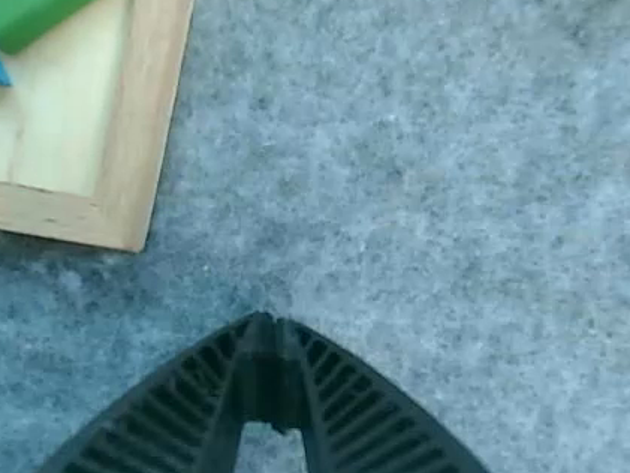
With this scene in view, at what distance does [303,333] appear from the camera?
4.66 inches

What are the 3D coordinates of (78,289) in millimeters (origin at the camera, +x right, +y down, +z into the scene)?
(-48, 11, 139)

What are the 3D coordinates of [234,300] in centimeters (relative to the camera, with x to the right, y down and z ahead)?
(-1.6, 1.3, 13.8)

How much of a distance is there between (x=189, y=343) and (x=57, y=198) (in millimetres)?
39

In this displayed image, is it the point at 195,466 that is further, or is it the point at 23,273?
the point at 23,273

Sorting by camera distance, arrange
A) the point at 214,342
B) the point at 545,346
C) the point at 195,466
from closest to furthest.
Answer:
the point at 195,466 → the point at 214,342 → the point at 545,346

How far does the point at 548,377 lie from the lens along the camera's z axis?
0.134m

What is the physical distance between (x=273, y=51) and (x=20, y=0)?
0.051 meters

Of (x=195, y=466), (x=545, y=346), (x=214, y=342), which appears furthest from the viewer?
(x=545, y=346)

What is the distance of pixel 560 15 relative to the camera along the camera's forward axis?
0.140 m

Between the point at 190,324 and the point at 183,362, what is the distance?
3.0 cm

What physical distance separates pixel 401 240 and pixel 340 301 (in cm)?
1.8

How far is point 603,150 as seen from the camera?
0.137 m

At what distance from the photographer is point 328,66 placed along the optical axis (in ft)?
0.464

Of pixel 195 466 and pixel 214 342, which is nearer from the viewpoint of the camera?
pixel 195 466

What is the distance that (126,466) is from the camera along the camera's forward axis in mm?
87

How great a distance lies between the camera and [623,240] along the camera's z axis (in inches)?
5.33

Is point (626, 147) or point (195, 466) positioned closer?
point (195, 466)

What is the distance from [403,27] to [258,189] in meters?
0.046

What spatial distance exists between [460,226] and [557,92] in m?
0.035

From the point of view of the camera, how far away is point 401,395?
0.333ft

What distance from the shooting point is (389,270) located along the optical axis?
13.7cm

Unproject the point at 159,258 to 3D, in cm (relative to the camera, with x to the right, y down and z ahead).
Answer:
(-3.2, 0.4, 13.9)
